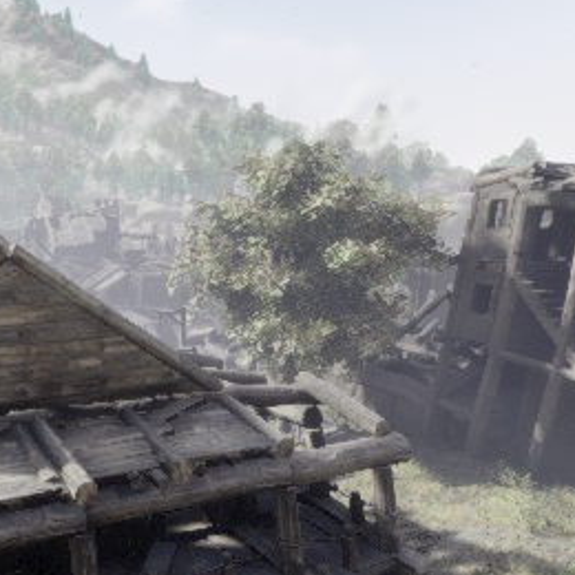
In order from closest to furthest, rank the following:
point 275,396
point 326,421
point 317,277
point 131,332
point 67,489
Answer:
point 67,489 < point 131,332 < point 275,396 < point 317,277 < point 326,421

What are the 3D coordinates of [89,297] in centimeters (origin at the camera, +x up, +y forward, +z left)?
(-18, 1266, 363)

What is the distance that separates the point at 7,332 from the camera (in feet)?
38.7

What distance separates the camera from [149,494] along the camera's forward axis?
11.1 metres

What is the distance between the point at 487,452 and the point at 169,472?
19507 millimetres

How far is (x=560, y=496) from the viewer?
2303 centimetres

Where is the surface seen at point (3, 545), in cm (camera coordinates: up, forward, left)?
(-379, 942, 416)

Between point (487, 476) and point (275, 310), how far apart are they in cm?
855

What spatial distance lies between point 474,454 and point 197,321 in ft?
82.6

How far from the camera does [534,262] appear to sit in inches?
1033

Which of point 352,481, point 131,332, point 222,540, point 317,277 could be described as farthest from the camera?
point 317,277

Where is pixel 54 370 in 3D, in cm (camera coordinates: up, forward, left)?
(-150, 1238, 427)

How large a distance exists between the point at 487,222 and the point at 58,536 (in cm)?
2062

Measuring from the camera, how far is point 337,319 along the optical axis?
27.0 meters

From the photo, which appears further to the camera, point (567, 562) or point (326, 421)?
point (326, 421)

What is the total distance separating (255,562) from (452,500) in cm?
905

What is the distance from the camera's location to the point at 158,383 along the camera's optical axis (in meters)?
13.7

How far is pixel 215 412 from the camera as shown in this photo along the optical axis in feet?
45.6

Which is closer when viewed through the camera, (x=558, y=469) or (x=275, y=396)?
(x=275, y=396)

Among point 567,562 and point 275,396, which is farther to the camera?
point 567,562

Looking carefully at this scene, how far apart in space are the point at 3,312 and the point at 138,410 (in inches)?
128

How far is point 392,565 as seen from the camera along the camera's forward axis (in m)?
14.3

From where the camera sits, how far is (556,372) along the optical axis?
24368mm
